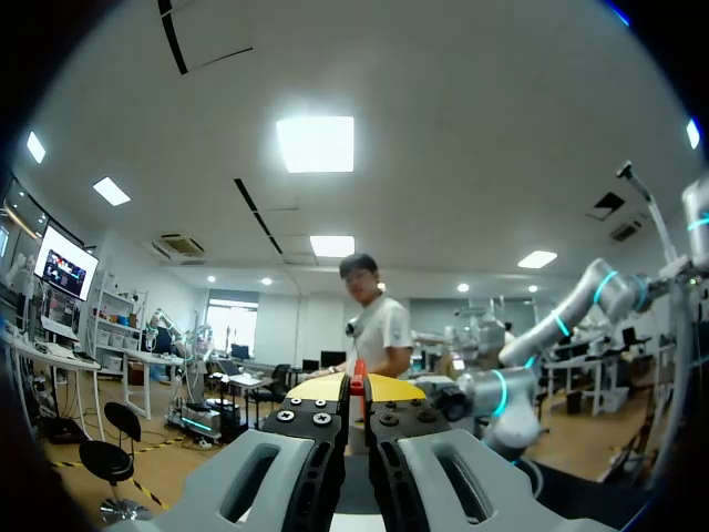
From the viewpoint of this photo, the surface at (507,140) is 1.46 m away.
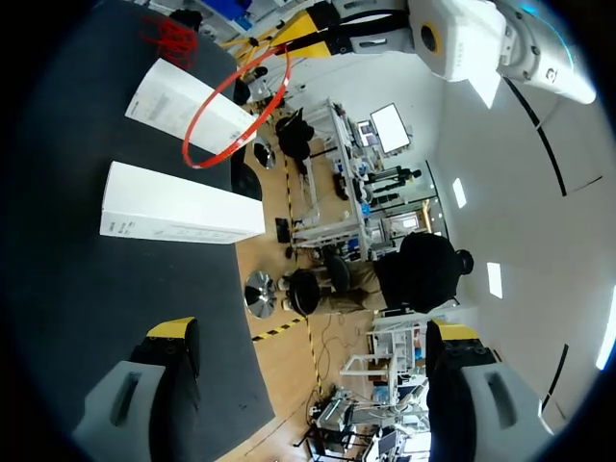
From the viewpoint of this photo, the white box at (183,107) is 0.25 m away.
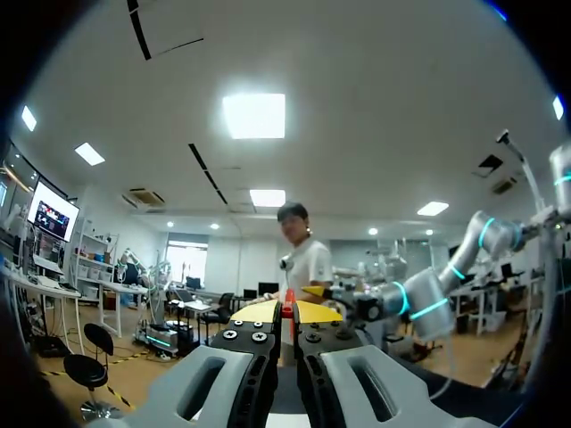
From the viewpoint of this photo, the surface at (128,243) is 3.58 m away.
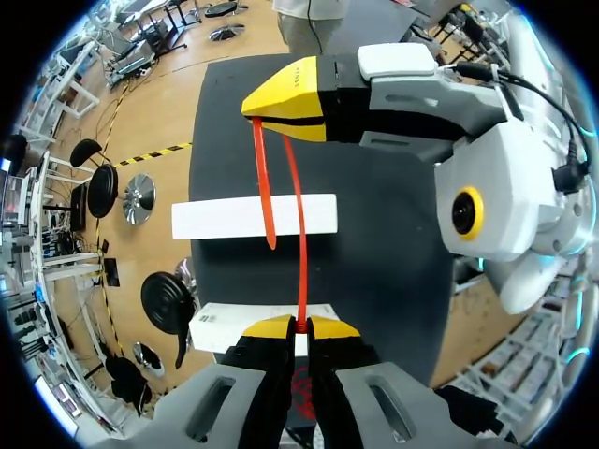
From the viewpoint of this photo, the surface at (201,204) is 0.29 m away.
